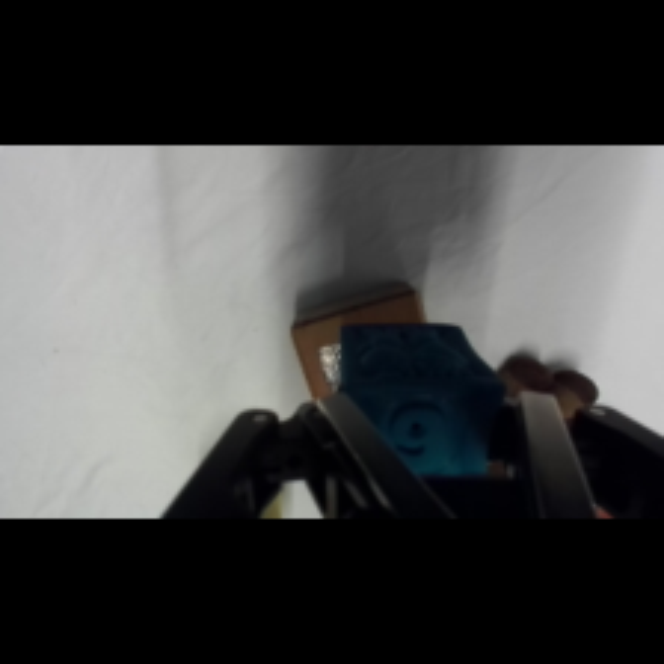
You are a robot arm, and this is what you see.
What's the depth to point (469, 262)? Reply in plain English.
The estimated depth of point (469, 262) from the camera is 10.2 inches.

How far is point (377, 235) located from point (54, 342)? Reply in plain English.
Taking depth into account, point (377, 235) and point (54, 342) are 10.2 inches apart.

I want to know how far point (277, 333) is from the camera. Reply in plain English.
Point (277, 333) is at a depth of 10.8 inches.

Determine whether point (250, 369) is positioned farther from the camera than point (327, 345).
Yes

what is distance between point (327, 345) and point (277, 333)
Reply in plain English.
The distance from point (327, 345) to point (277, 333) is 2.1 inches.

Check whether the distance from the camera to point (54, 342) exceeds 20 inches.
No

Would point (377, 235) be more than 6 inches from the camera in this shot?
Yes

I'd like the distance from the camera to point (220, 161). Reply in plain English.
The camera's distance to point (220, 161) comes out to 9.5 inches.

